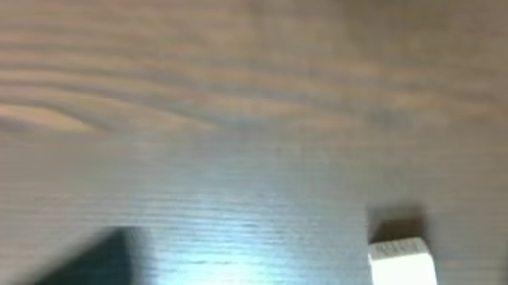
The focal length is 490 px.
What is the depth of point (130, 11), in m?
0.28
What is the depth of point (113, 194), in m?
0.28
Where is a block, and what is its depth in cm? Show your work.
Pixel: (401, 258)
Endpoints: (372, 283), (434, 273)
Apparent span = √((434 − 372)² + (283 − 273)²) = 63 px
Actual span ≈ 3.2 cm
Depth = focal length × actual span ÷ apparent span = 490 × 3.2 ÷ 63 = 24.9 cm
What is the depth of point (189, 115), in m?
0.28
